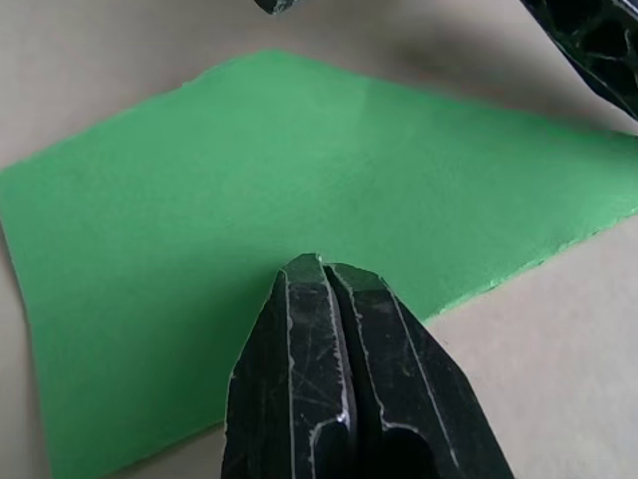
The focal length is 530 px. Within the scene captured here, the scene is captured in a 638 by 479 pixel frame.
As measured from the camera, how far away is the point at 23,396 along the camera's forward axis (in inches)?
3.82

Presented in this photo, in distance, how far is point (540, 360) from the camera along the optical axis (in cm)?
10.5

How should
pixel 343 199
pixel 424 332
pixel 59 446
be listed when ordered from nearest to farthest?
1. pixel 424 332
2. pixel 59 446
3. pixel 343 199

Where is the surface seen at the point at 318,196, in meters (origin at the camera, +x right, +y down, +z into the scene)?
(0.000, -0.010, 0.117)

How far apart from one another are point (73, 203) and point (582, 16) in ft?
0.380

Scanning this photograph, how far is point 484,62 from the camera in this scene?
5.22 inches

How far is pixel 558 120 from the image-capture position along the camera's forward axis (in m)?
0.125

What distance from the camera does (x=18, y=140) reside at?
12.4cm

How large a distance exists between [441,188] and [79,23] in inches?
4.28

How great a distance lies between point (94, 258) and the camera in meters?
0.111

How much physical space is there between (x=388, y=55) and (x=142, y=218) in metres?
0.073

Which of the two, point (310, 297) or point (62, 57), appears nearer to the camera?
point (310, 297)

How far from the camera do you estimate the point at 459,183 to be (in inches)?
4.64

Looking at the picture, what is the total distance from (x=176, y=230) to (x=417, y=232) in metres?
0.052

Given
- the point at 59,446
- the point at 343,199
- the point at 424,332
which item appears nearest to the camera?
the point at 424,332

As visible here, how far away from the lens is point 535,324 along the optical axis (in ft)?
0.352

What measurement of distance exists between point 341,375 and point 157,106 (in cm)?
9.1

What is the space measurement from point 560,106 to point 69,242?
118mm

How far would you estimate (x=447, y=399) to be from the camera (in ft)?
0.210

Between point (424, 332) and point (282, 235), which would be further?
point (282, 235)

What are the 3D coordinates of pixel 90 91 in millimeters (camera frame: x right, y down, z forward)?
(-59, -38, 130)

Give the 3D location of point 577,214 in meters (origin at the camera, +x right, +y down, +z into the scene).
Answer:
(0.055, -0.006, 0.115)

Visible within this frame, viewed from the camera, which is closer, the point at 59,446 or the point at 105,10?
the point at 59,446
